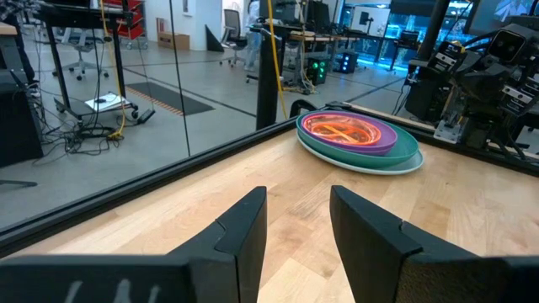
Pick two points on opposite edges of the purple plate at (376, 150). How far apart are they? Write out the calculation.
Real size ≈ 19.2 cm
Edges: (301, 119), (395, 143)
Apparent size = √((395 - 301)² + (143 - 119)²) = 97 px
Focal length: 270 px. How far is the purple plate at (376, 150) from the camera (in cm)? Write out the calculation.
Depth = focal length · real size / apparent size = 270 · 19.2 / 97 = 53.4 cm
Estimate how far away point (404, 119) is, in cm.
79.1
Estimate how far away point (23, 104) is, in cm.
184.5
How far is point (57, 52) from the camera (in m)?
2.510
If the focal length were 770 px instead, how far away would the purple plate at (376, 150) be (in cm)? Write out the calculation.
Depth = focal length · real size / apparent size = 770 · 19.2 / 97 = 152.4 cm
